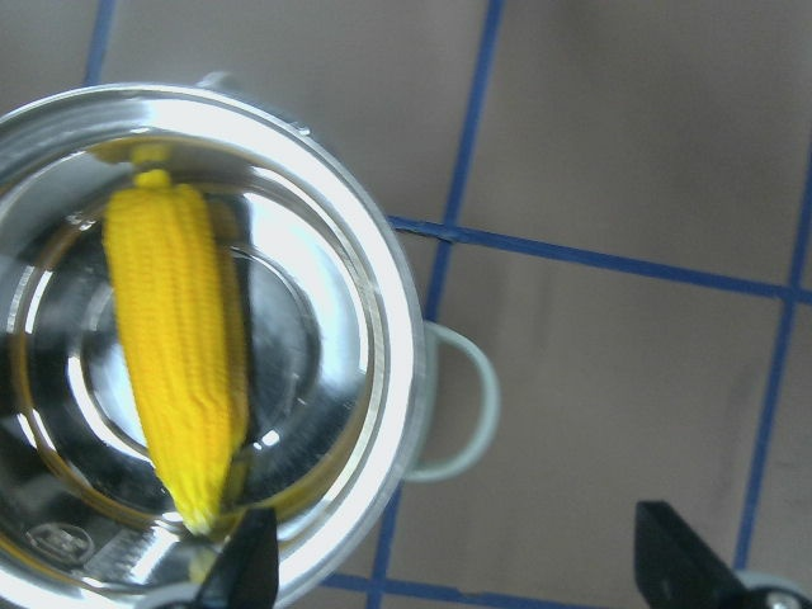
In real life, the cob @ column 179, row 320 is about 172 mm long.
